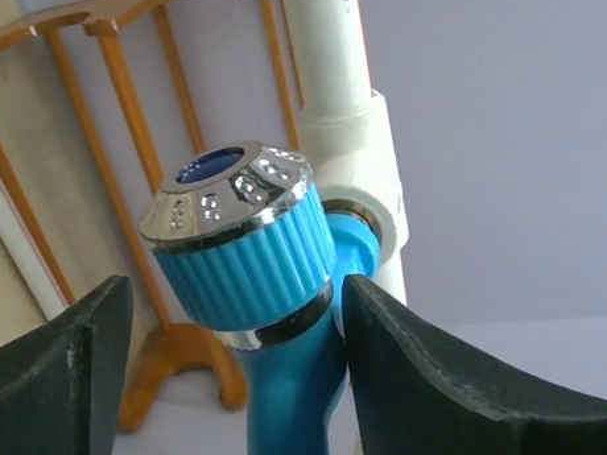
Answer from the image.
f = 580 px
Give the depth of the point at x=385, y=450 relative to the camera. Around 10.5 cm.
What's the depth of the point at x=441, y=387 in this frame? Around 7.9 cm.
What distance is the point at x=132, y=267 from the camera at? Around 76.6 cm.
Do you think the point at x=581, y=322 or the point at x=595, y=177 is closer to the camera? The point at x=595, y=177.
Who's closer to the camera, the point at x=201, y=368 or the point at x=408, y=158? The point at x=408, y=158.
